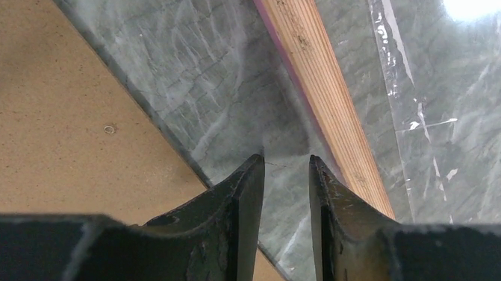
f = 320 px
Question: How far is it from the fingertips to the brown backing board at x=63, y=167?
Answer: Something like 8.8 centimetres.

